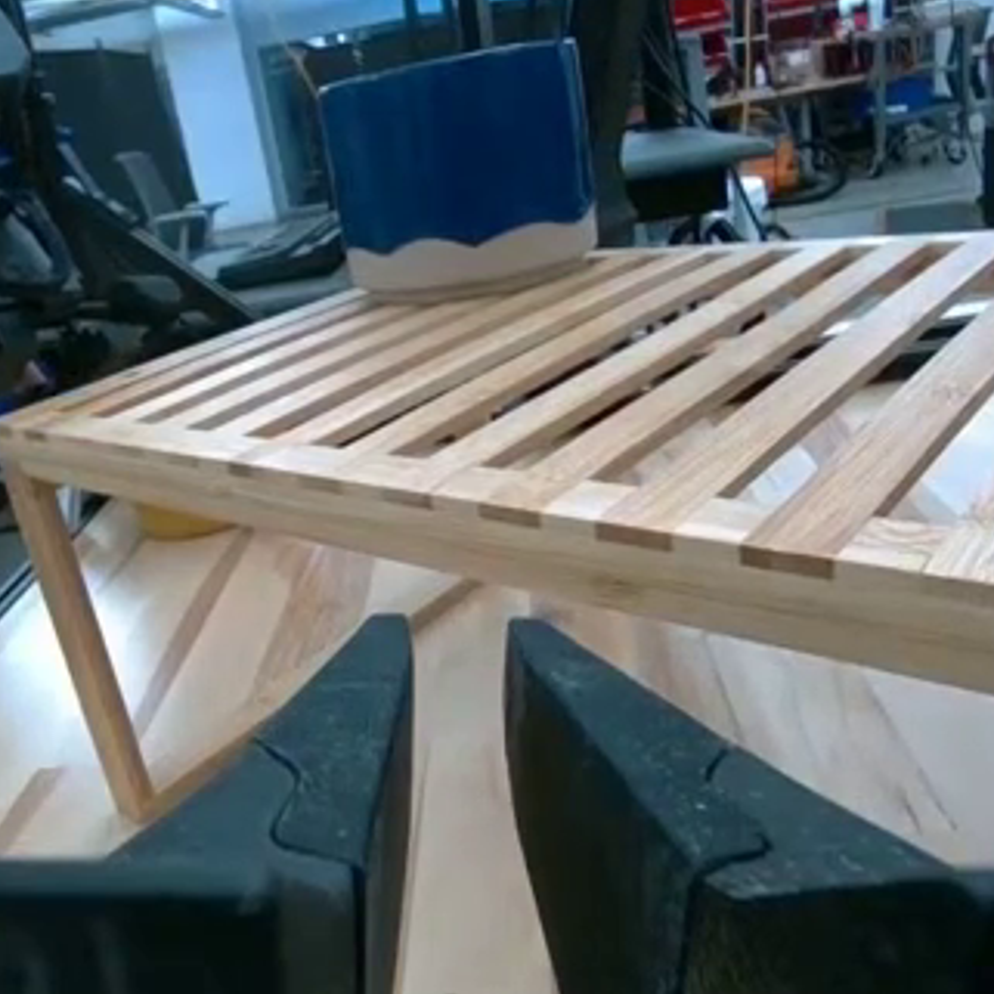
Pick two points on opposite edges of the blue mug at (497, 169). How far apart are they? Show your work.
True size ≈ 10.4 cm
Edge pixels: (337, 194), (591, 155)
Size in the image = √((591 − 337)² + (194 − 155)²) = 257 px
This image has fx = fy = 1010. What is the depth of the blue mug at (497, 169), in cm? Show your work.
Depth = focal length × true size ÷ size in the image = 1010 × 10.4 ÷ 257 = 40.9 cm
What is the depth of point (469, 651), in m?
0.499
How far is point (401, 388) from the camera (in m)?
0.276
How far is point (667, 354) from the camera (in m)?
0.258
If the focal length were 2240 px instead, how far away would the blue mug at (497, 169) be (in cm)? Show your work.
Depth = focal length × true size ÷ size in the image = 2240 × 10.4 ÷ 257 = 90.6 cm
